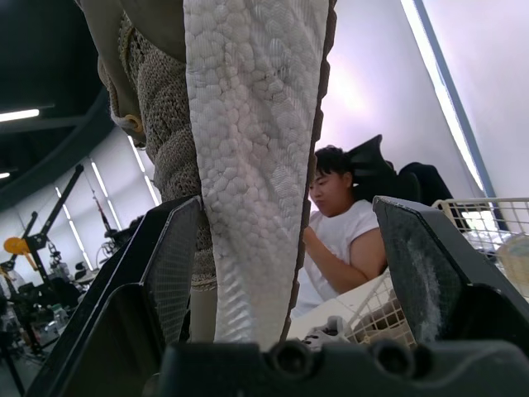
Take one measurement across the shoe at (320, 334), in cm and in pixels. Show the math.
Physical size ≈ 7.0 cm
Edges: (304, 338), (346, 328)
Size in the image = √((346 − 304)² + (338 − 328)²) = 43 px
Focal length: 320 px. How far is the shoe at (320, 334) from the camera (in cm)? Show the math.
Depth = focal length × physical size ÷ size in the image = 320 × 7.0 ÷ 43 = 52.1 cm
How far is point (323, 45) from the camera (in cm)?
10.3
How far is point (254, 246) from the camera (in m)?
0.109
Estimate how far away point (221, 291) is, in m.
0.112
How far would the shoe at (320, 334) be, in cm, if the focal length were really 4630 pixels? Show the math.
Depth = focal length × physical size ÷ size in the image = 4630 × 7.0 ÷ 43 = 753.7 cm
